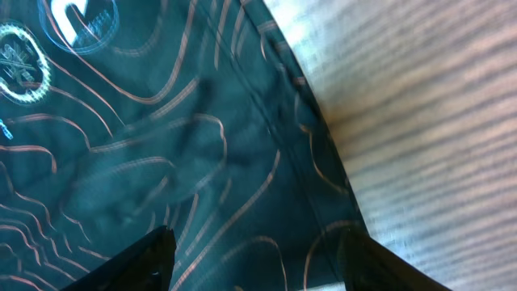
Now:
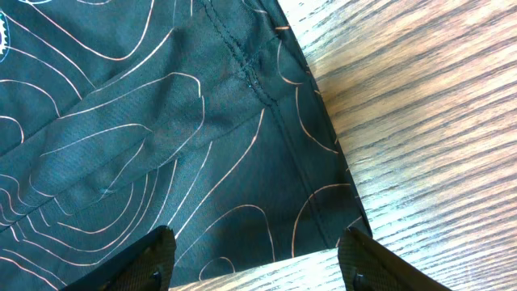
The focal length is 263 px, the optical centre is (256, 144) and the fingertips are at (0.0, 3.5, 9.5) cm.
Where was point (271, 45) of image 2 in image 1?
[289, 98]
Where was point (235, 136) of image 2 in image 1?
[253, 174]
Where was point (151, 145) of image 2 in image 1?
[174, 180]
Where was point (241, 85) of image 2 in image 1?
[261, 130]
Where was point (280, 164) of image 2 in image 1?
[294, 200]
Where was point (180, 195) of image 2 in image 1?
[198, 226]
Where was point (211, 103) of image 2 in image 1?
[232, 144]
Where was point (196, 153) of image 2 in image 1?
[216, 189]
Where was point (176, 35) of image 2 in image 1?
[203, 85]
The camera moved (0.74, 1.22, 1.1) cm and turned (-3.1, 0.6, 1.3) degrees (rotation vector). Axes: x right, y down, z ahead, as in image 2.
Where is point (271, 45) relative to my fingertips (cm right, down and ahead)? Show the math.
In image 1: (289, 98)
Lens distortion: small
With the camera's turn undone = (289, 98) rotated by (3.1, -0.6, -1.3) degrees = (285, 83)
Disparity in y = 83 - 45 = 38 px
Pixels from centre = 83 - 144 = -61 px
Depth = (focal length · move down - pixels from centre · move ahead) / disparity = (263 · 1.22 - (-61) · 1.1) / 38 = (320.86 - (-67.1)) / 38 = 387.96 / 38 = 10.2 cm
Right of the camera = (x - centre x) · depth / focal length = (271 - 256) · 10.2 / 263 = 0.6 cm
Down from the camera = (y - centre y) · depth / focal length = (45 - 144) · 10.2 / 263 = -3.8 cm
Offset = (right, down, depth) - fingertips = (0.6, -3.8, 10.2) - (0.0, 3.5, 9.5) = (0.6, -7.3, 0.7) cm
Between the fingers? no
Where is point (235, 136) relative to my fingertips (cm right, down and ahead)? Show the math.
In image 1: (253, 174)
Lens distortion: small
With the camera's turn undone = (253, 174) rotated by (3.1, -0.6, -1.3) degrees = (251, 160)
Disparity in y = 160 - 136 = 24 px
Pixels from centre = 160 - 144 = 16 px
Depth = (focal length · move down - pixels from centre · move ahead) / disparity = (263 · 1.22 - 16 · 1.1) / 24 = (320.86 - 17.6) / 24 = 303.26 / 24 = 12.6 cm
Right of the camera = (x - centre x) · depth / focal length = (235 - 256) · 12.6 / 263 = -1.0 cm
Down from the camera = (y - centre y) · depth / focal length = (136 - 144) · 12.6 / 263 = -0.4 cm
Offset = (right, down, depth) - fingertips = (-1.0, -0.4, 12.6) - (0.0, 3.5, 9.5) = (-1.0, -3.9, 3.1) cm
Between the fingers? no
